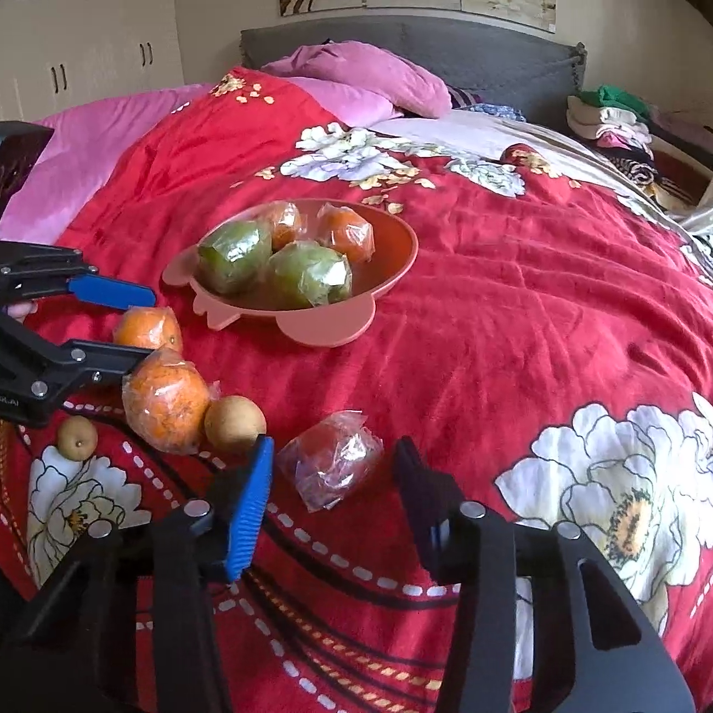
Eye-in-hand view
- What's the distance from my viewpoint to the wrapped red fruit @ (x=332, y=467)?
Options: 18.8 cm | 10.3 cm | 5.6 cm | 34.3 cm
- 10.3 cm
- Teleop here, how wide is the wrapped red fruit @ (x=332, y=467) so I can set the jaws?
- 3.2 cm
